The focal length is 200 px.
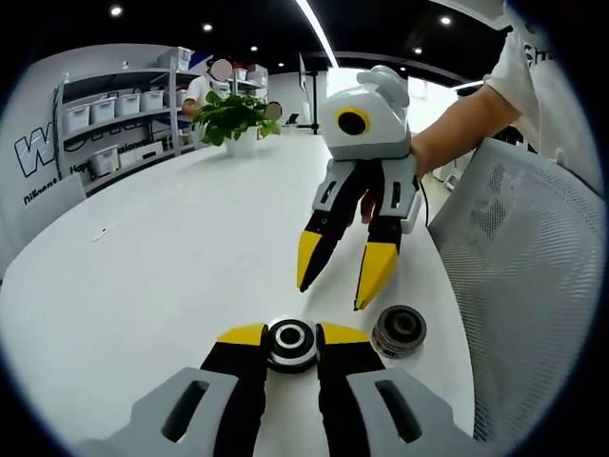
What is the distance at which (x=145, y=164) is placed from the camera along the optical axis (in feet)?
5.81

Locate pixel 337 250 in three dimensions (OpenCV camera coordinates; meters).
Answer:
(0.041, 0.022, 0.238)

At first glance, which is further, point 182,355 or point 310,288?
point 310,288

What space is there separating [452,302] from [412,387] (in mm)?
164

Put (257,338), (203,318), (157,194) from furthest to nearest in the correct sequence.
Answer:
(157,194) > (203,318) > (257,338)

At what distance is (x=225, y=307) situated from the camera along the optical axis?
16.4 cm

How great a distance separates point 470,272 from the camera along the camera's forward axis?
0.19 meters

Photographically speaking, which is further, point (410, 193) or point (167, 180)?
point (167, 180)

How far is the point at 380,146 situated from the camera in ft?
0.50

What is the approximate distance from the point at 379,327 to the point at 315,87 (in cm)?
229.9

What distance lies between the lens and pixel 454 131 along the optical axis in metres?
0.21

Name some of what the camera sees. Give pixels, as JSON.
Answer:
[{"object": "grey mesh chair", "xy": [533, 287]}]

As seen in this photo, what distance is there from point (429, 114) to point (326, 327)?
238.42 inches

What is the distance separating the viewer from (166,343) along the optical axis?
12.3 centimetres

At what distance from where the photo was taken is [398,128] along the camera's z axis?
13.3 centimetres

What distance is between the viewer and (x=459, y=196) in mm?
245

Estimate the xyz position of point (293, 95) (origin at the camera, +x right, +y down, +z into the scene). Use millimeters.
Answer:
(-252, -3757, 4610)

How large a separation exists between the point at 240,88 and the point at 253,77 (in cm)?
49.6
